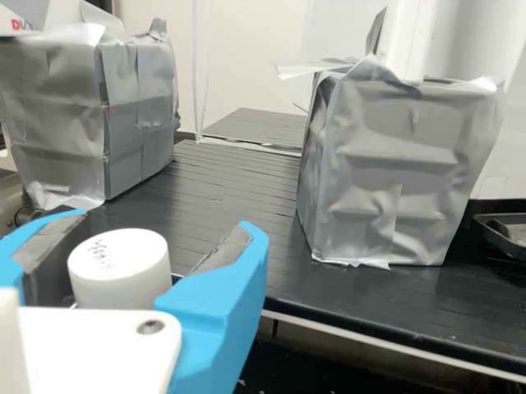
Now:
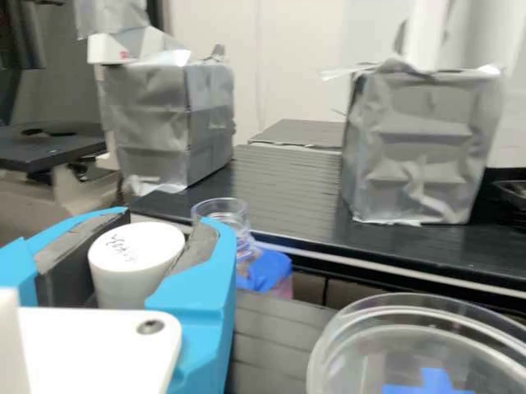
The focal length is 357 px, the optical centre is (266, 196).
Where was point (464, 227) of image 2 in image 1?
[439, 270]
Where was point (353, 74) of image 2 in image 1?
[318, 74]
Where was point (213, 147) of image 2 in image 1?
[144, 149]
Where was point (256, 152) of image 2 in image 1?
[204, 151]
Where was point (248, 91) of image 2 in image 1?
[206, 72]
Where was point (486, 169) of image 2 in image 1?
[468, 201]
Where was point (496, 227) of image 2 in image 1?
[475, 271]
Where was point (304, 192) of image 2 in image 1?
[254, 212]
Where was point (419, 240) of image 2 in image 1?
[388, 288]
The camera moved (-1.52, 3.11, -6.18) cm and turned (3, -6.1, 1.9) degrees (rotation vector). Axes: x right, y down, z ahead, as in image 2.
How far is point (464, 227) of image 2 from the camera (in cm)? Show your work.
Match in image 1: (439, 270)
Lens distortion: small
With the camera's turn undone = (439, 270) rotated by (-3, 6.1, -1.9) degrees = (494, 288)
Parallax in y = 288 - 227 = 61 px
Pixels from centre = 288 - 196 = 92 px
Depth = (focal length * move down - pixels from centre * move ahead) / parallax = (357 * 3.11 - 92 * (-6.18)) / 61 = (1110.27 - (-568.56)) / 61 = 1678.83 / 61 = 27.5 cm
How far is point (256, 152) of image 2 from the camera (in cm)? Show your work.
Match in image 1: (204, 151)
Lens distortion: small
With the camera's turn undone = (204, 151) rotated by (-3, 6.1, -1.9) degrees = (242, 172)
Parallax in y = 172 - 152 = 20 px
Pixels from centre = 172 - 196 = -24 px
Depth = (focal length * move down - pixels from centre * move ahead) / parallax = (357 * 3.11 - (-24) * (-6.18)) / 20 = (1110.27 - 148.32) / 20 = 961.95 / 20 = 48.1 cm
